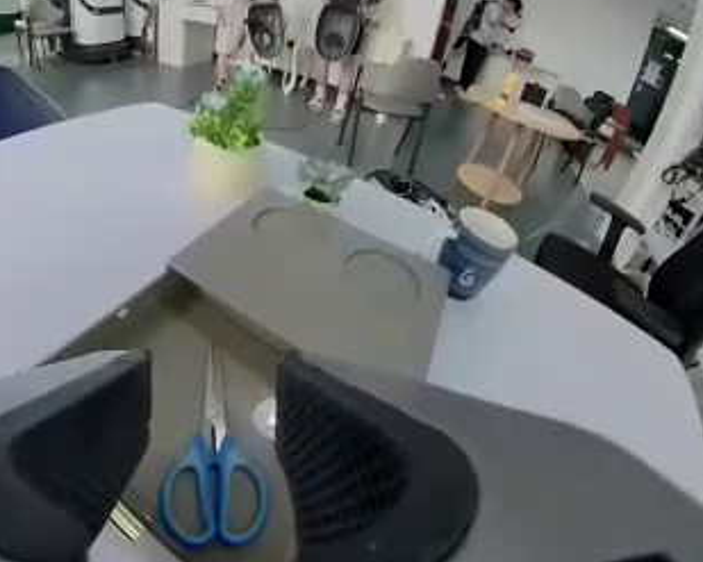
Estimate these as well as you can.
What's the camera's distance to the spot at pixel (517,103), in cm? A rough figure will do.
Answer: ~159 cm
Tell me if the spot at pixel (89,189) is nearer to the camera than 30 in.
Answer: Yep
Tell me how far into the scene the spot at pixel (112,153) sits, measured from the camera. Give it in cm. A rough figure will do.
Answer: ~44 cm
